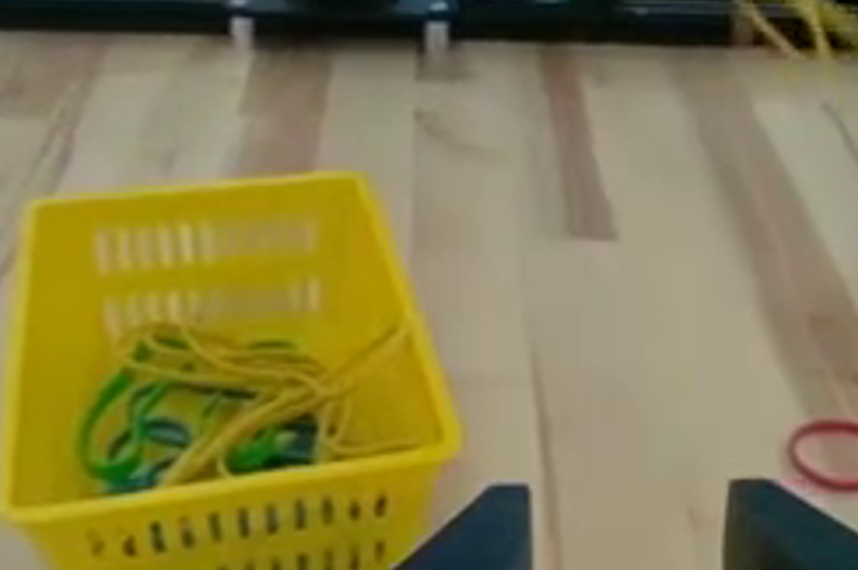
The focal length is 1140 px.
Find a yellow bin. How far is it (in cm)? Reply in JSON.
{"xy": [243, 257], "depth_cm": 40.0}
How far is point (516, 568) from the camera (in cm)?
8.8
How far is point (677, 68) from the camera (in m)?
0.644
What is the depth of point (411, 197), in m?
0.507
